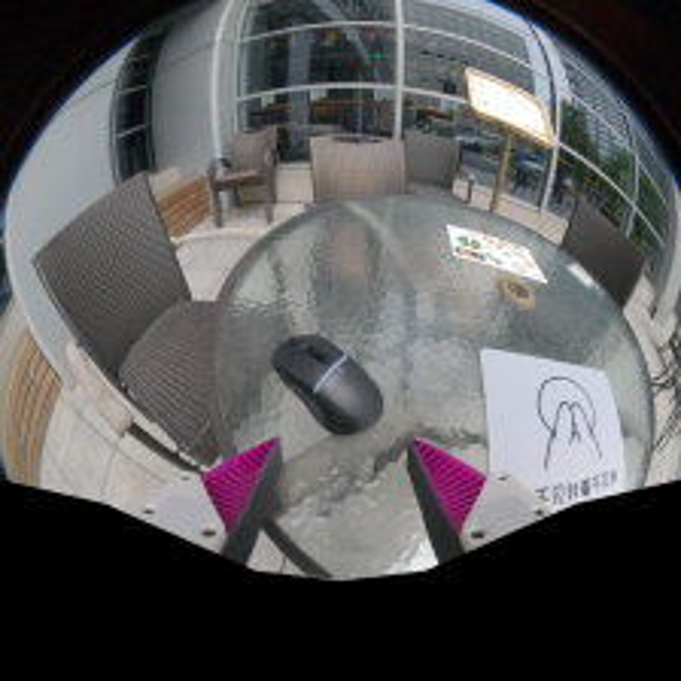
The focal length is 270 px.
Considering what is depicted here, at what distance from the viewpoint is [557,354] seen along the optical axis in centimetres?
27.8

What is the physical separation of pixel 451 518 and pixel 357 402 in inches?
5.56

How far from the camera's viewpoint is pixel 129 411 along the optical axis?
327 millimetres

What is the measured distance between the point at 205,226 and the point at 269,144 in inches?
43.54

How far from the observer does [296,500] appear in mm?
180

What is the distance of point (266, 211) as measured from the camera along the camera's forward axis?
219.6 centimetres

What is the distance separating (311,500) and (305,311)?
218mm

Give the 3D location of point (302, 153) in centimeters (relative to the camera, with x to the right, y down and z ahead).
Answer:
(-45.2, -217.6, 252.7)

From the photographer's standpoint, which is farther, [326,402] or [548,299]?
[548,299]

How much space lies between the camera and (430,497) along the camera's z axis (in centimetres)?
9.6

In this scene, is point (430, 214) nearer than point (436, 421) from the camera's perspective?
No

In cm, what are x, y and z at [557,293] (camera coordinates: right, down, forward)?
(42.2, -9.0, 37.9)

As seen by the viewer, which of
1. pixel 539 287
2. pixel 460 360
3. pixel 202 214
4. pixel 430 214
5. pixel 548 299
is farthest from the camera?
pixel 202 214

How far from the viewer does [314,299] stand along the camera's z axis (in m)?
0.342

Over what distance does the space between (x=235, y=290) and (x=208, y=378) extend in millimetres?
152

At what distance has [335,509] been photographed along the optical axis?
0.175 meters

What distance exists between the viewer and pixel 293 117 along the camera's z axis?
2.162 m

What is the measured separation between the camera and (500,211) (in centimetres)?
227.9

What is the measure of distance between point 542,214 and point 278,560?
3.643m

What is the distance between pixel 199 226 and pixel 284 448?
2.989 meters

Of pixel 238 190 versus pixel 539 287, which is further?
pixel 238 190

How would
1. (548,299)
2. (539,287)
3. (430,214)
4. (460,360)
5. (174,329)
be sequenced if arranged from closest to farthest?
(460,360), (548,299), (539,287), (430,214), (174,329)

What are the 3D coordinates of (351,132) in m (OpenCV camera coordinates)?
(0.108, -2.248, 2.223)
